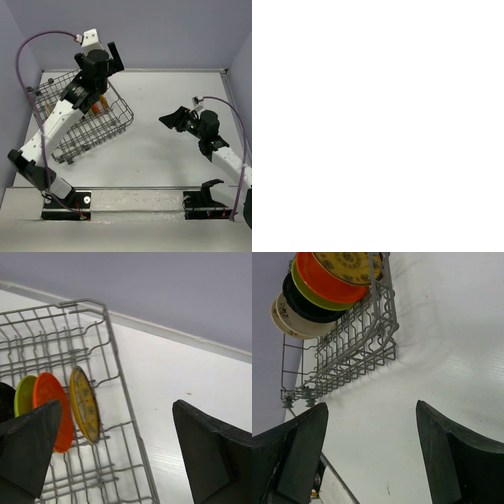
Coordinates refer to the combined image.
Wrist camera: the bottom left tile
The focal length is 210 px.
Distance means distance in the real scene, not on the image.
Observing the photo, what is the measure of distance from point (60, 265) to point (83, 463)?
0.424 meters

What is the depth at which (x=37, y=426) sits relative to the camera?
0.365ft

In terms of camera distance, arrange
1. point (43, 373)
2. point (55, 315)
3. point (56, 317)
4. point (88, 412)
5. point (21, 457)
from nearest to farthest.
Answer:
point (21, 457) < point (43, 373) < point (88, 412) < point (55, 315) < point (56, 317)

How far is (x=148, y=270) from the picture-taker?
0.397 metres

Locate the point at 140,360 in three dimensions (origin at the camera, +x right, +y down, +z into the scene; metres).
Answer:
(0.036, -0.041, 0.502)

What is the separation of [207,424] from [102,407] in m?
0.374

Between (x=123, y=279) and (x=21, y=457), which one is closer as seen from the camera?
(x=21, y=457)

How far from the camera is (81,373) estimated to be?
1.277 ft

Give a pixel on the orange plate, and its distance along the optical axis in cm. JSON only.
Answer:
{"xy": [50, 386], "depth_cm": 37.3}

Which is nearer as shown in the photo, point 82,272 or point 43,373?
point 43,373

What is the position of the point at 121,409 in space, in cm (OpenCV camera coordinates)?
(-1.0, 6.9, 45.6)

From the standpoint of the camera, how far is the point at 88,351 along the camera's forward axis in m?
0.498

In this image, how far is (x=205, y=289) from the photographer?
40.0cm

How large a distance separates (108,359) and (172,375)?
16.0 cm

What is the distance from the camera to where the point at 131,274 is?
41.9 cm

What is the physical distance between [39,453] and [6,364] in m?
0.428

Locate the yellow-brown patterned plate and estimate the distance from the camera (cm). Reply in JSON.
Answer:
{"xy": [85, 404], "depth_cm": 37.9}

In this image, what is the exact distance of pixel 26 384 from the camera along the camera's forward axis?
0.341 metres

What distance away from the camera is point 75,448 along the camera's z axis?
41.2 centimetres

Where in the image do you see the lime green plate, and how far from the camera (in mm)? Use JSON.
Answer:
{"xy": [23, 393], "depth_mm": 324}
